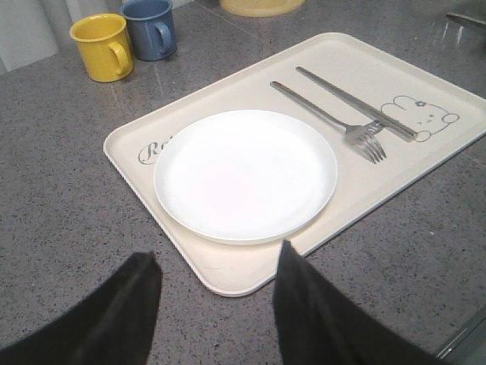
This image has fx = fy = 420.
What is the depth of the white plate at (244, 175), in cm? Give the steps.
Actual size: about 18.1 cm
Edge pixels: (155, 177), (336, 177)
Size in pixels = 336 - 155 = 181 px
Distance = focal length * actual size / size in pixels = 420 * 18.1 / 181 = 42.0 cm
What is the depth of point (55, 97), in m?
0.58
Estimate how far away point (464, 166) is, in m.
0.42
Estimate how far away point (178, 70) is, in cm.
59.9
